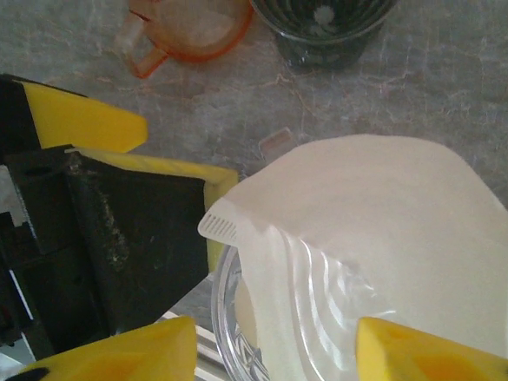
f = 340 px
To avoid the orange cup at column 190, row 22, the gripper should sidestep right.
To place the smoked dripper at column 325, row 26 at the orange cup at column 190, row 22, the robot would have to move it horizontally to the left in the image.
